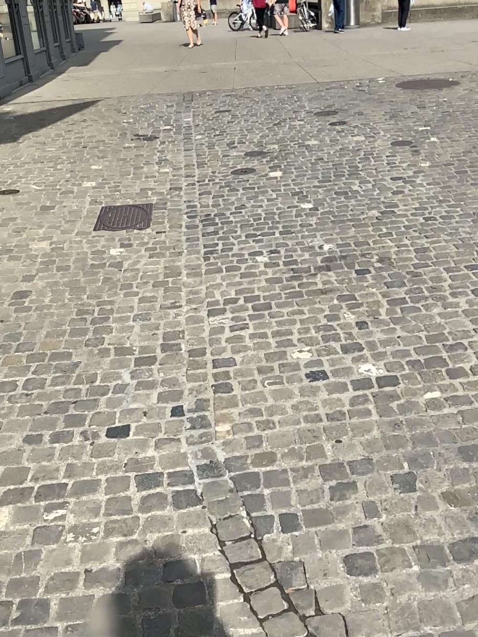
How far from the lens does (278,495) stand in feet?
7.96

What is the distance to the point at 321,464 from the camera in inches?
100

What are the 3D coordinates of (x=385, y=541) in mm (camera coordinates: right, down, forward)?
(426, 652, 2183)

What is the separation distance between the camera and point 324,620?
76.5 inches

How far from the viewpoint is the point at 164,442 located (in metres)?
2.74

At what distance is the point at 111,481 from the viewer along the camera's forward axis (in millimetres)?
2545

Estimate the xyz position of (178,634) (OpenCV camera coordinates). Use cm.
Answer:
(-15, 81, 193)

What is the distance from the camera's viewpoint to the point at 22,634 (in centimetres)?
195

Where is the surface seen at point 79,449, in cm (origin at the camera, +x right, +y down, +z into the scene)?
(-57, 47, 272)

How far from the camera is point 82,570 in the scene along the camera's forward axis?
2.16 meters

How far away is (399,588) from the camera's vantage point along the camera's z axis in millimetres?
2019

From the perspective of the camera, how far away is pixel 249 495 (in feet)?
8.00
